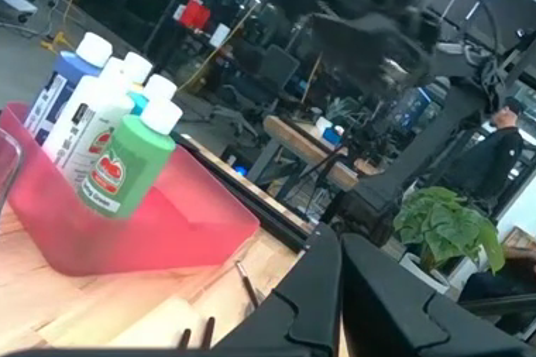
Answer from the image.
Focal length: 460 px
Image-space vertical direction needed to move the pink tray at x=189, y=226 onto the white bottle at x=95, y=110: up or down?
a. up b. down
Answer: a
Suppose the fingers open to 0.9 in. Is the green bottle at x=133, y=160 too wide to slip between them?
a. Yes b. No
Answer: a
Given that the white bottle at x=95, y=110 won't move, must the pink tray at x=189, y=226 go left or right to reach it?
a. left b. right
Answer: a
